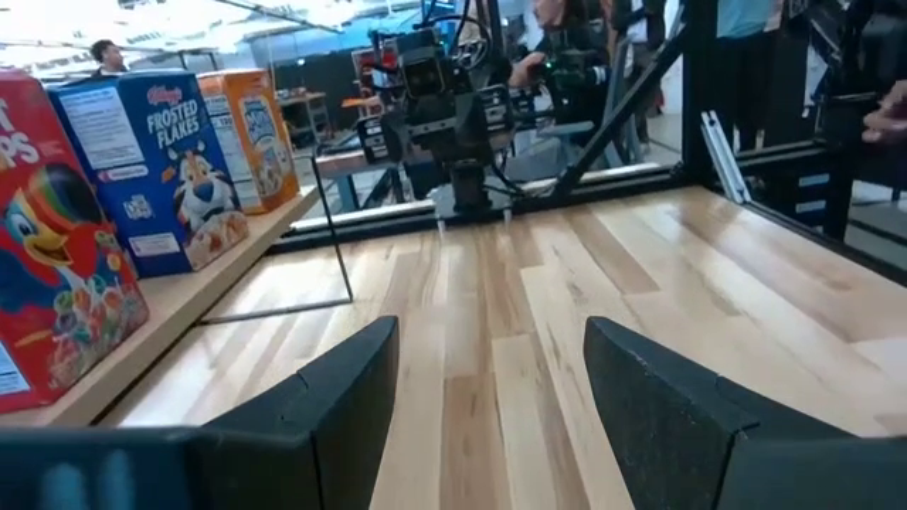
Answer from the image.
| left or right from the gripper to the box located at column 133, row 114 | left |
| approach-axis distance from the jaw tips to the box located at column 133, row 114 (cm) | 18 |
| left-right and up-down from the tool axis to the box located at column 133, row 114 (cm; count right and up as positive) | -20, 4 |
